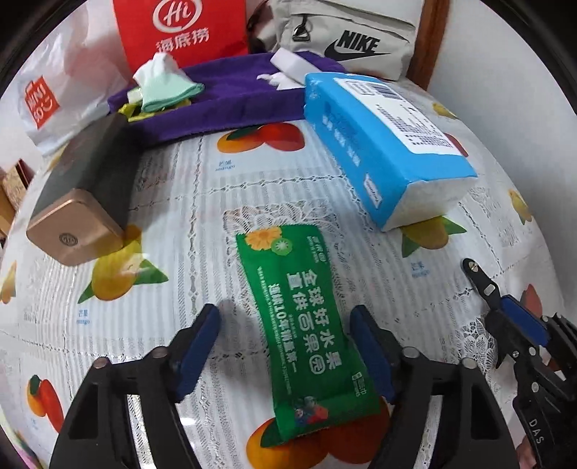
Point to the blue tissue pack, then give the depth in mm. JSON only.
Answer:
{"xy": [382, 144], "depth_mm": 112}

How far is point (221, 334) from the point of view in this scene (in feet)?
0.375

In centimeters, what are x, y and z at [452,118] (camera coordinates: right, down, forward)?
(32.3, -25.4, 27.7)

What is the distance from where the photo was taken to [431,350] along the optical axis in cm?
10.8

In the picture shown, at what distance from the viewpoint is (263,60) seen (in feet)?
0.899

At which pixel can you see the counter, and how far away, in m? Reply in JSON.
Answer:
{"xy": [173, 201], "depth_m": 0.157}

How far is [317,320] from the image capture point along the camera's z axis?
0.369 ft

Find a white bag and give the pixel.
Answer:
(47,97)

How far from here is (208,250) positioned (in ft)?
0.455

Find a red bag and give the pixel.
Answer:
(180,32)

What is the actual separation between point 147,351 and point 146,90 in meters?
0.268

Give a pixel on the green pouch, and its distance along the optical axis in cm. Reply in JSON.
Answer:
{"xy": [303, 324], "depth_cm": 11.1}

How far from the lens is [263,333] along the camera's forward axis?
115 mm

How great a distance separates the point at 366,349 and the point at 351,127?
138mm

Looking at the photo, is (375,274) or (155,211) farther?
(155,211)

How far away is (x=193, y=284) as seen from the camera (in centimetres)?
12.8

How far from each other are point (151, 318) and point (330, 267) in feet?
0.383

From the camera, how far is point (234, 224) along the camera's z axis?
148 mm

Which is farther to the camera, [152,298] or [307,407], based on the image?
[152,298]

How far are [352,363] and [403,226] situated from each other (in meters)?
0.106

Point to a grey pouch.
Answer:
(346, 36)

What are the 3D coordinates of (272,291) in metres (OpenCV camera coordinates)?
(-0.007, 0.022, 0.119)

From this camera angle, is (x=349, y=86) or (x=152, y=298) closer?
(x=152, y=298)
